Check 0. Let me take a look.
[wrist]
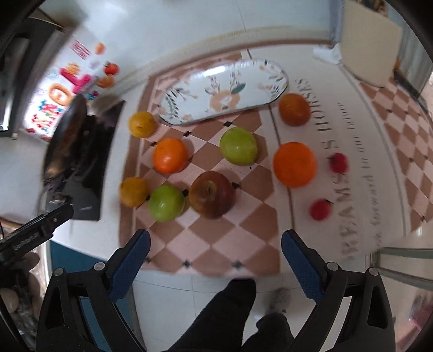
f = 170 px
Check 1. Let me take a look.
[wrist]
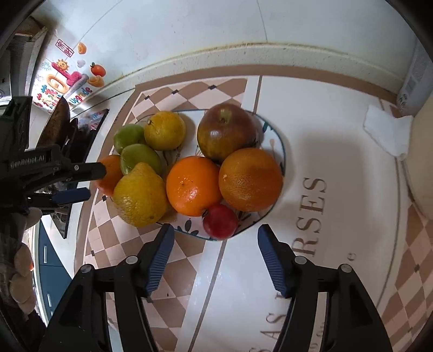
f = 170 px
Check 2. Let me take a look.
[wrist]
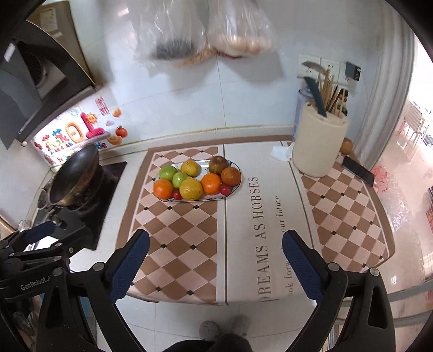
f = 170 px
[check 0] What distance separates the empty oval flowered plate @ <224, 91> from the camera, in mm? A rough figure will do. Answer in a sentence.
The depth is 315 millimeters.
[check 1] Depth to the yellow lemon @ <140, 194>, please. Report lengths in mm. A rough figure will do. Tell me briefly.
Close to 152 millimeters.
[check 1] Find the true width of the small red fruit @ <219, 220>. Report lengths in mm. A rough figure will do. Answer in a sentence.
That'd be about 31 millimeters.
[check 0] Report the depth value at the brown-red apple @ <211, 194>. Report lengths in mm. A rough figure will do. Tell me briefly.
Looks like 215 millimeters.
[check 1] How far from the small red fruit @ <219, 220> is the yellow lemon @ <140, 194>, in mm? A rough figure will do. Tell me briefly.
About 81 millimeters apart.
